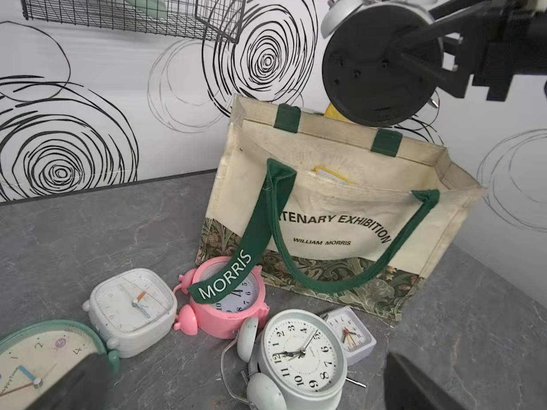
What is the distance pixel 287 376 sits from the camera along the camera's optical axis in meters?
0.34

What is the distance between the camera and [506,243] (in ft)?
2.31

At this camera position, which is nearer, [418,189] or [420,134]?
[418,189]

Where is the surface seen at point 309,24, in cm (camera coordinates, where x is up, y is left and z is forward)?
(41.3, -8.4, 72.2)

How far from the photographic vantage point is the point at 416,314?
524mm

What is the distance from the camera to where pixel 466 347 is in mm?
496

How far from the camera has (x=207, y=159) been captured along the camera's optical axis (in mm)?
743

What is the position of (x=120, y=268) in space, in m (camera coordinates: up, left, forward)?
(-0.090, 0.236, 0.437)

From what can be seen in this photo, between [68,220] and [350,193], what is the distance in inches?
18.16

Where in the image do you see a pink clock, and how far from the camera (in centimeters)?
[229,308], 40.4 centimeters

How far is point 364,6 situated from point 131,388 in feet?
1.48

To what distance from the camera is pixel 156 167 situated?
0.67m

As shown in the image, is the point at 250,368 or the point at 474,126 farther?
the point at 474,126

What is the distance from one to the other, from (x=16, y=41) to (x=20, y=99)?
8.5 cm

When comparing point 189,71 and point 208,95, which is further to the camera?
point 208,95

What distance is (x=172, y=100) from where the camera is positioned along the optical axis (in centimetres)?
61.7

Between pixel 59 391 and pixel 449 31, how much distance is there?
0.34 meters

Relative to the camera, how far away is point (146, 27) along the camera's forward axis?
506mm
